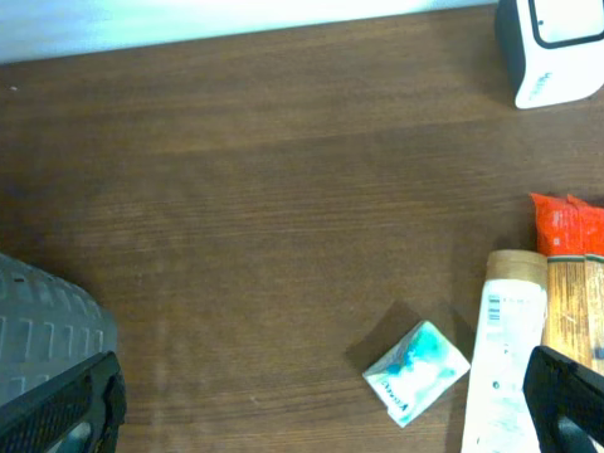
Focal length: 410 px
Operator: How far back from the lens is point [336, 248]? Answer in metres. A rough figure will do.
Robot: I'd estimate 0.40 metres.
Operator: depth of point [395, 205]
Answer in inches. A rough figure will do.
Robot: It's about 16 inches away.
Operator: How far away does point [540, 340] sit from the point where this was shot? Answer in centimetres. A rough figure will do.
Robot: It's 33 centimetres away.
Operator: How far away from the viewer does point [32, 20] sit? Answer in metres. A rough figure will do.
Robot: The camera is 0.47 metres from point [32, 20].
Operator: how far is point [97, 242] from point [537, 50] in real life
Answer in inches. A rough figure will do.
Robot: Around 19 inches.
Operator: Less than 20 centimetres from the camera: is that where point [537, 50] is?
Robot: Nope.
